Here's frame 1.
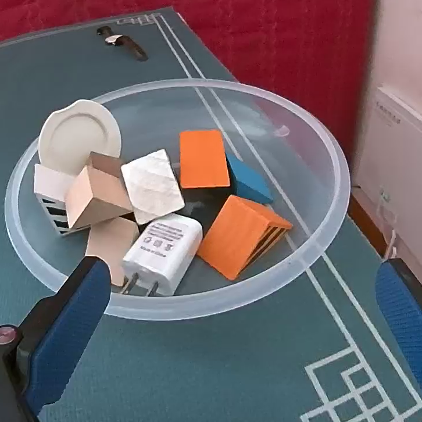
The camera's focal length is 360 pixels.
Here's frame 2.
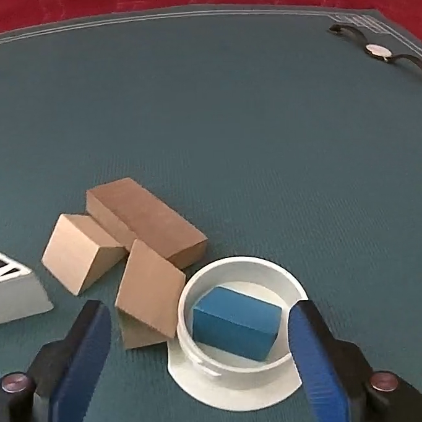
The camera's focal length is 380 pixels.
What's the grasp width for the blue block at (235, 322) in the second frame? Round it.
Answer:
approx. 3 cm
